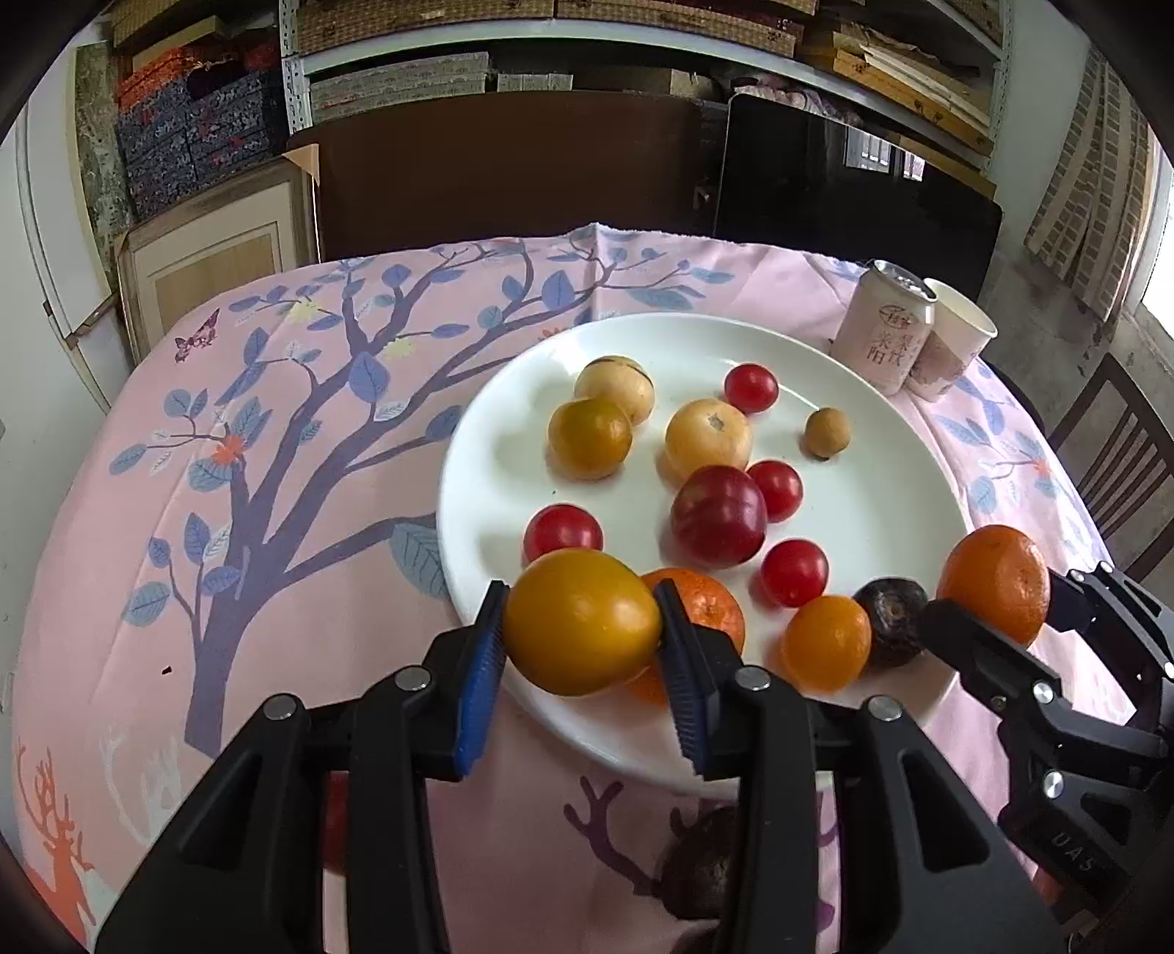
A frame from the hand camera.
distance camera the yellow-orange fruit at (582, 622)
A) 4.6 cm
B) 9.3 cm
B) 9.3 cm
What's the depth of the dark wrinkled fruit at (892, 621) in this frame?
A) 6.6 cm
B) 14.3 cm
B) 14.3 cm
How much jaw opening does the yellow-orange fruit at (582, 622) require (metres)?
0.036 m
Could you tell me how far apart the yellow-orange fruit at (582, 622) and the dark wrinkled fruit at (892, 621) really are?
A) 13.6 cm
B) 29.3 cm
A) 13.6 cm
